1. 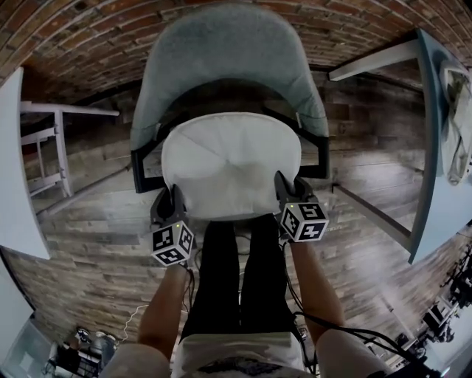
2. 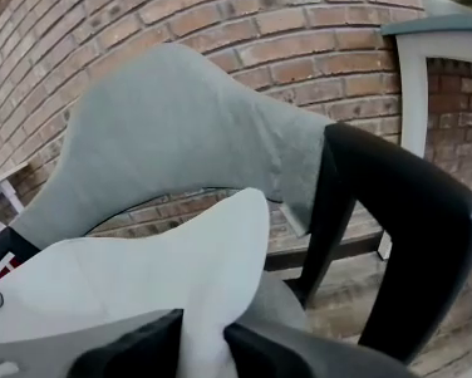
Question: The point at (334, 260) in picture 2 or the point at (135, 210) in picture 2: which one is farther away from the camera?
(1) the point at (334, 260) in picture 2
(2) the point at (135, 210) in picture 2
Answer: 1

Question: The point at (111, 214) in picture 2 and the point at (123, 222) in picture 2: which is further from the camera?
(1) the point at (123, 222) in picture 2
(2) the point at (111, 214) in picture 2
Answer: 1

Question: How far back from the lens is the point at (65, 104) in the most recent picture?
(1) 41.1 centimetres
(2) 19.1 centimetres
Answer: 1

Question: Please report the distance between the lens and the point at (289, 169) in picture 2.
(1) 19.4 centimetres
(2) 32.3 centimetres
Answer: 1

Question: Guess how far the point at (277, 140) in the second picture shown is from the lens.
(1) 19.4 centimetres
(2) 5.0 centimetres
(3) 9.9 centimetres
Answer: 1

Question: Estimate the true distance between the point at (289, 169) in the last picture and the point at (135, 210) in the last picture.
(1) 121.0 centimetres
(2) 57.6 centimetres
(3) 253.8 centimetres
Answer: 2

